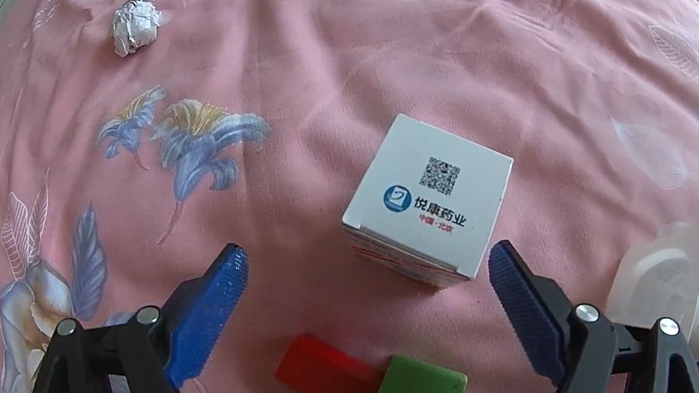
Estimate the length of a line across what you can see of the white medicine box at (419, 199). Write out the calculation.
Physical size: about 4.3 cm
Edges: (362, 176), (493, 230)
Apparent size = sqrt((493 - 362)^2 + (230 - 176)^2) = 142 px
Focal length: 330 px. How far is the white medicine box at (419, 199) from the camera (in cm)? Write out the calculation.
Distance = focal length * physical size / apparent size = 330 * 4.3 / 142 = 10.0 cm
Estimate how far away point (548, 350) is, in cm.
6.4
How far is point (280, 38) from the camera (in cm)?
20.1
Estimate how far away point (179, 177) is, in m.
0.16
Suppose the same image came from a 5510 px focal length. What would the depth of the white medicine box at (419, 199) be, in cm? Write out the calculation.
Distance = focal length * physical size / apparent size = 5510 * 4.3 / 142 = 166.9 cm
